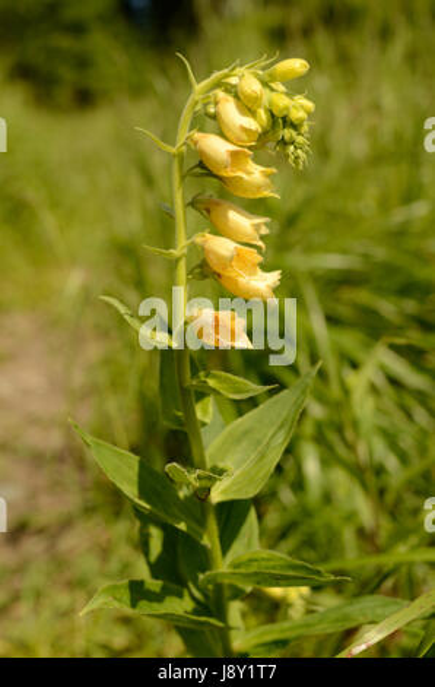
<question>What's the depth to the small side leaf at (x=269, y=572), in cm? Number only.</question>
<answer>44.8</answer>
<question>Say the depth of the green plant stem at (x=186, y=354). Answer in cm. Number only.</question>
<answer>45.1</answer>
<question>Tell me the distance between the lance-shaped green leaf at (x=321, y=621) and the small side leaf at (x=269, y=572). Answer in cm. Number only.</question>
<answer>6.1</answer>
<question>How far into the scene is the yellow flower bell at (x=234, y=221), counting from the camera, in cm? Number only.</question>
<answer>44.3</answer>
